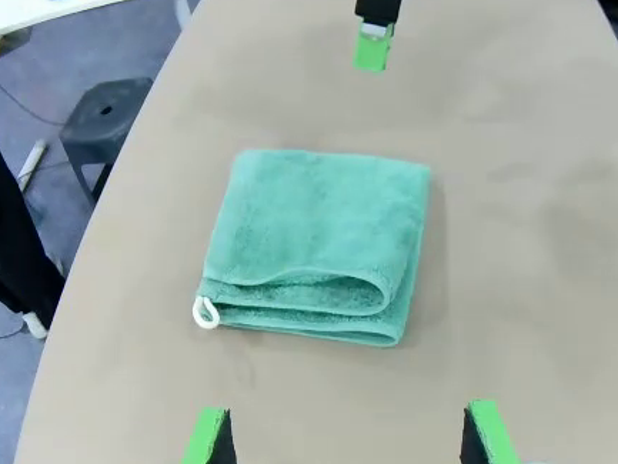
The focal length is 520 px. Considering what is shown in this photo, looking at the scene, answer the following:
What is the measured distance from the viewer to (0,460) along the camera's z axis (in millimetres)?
1278

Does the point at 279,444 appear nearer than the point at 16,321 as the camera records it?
Yes

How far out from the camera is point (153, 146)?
1.843ft

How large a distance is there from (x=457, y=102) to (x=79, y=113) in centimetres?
123.5

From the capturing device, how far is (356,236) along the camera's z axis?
17.14 inches

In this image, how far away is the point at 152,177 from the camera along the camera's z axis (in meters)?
0.532

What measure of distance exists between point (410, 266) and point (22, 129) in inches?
92.27

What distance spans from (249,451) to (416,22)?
54.6 centimetres

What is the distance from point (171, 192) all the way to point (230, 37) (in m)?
0.272

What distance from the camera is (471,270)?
0.411 meters

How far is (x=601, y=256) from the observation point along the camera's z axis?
399 millimetres

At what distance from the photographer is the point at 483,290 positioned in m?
0.400

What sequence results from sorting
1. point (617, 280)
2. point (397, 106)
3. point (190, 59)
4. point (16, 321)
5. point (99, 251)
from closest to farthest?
1. point (617, 280)
2. point (99, 251)
3. point (397, 106)
4. point (190, 59)
5. point (16, 321)

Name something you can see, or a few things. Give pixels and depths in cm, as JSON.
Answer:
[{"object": "tabletop", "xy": [550, 319], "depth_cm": 37.5}]

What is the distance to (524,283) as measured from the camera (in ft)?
1.302

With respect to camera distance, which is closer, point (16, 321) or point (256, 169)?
point (256, 169)

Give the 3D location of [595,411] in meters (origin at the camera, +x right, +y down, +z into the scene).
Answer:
(0.212, 0.130, 0.326)

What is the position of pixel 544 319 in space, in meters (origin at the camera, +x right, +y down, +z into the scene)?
(0.186, 0.066, 0.376)
